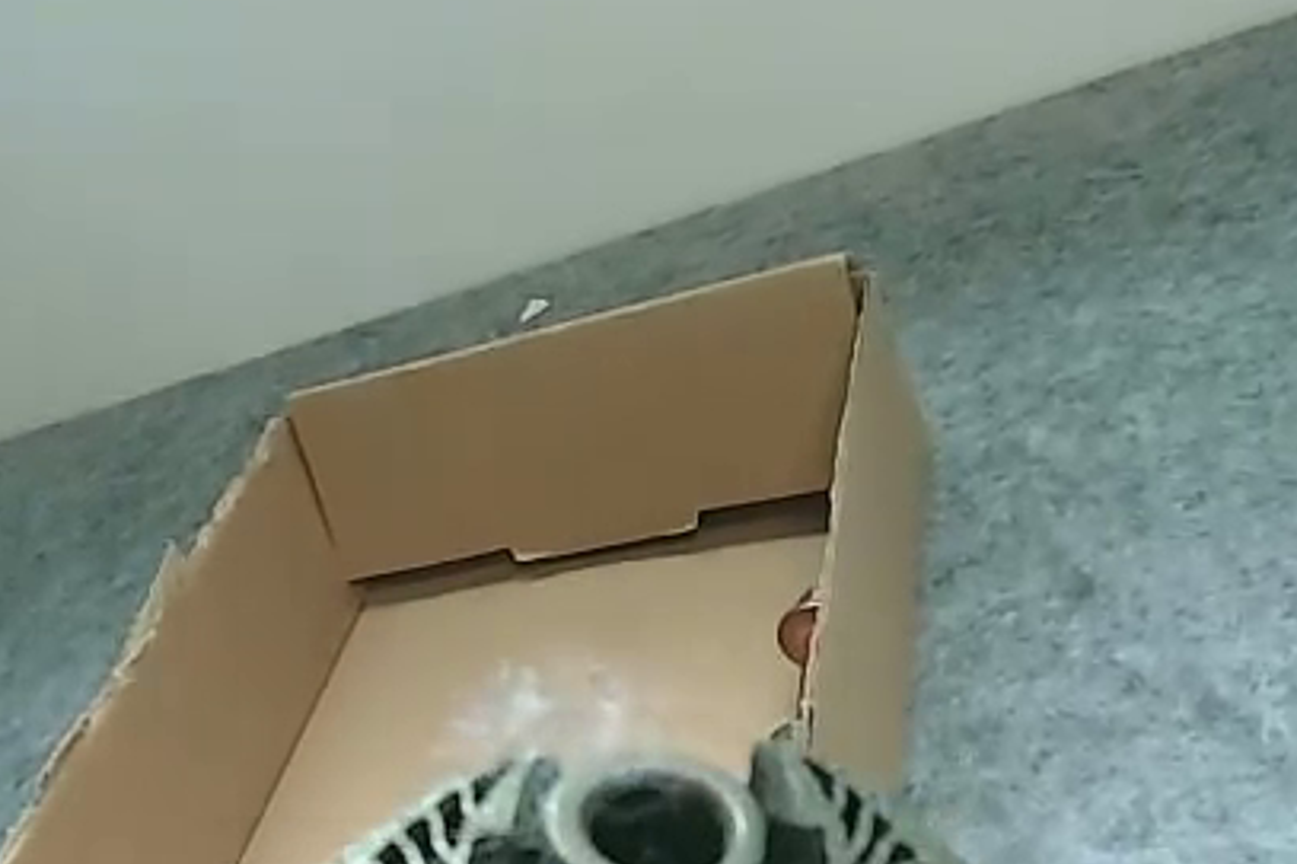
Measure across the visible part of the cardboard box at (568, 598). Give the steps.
Real span ≈ 18.2 cm
Opposite edges: (45, 773), (922, 480)
Span in the image = √((922 - 45)² + (773 - 480)²) = 925 px
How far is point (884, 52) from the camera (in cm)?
43.3
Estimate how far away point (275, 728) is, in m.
0.331
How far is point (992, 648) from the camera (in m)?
0.278
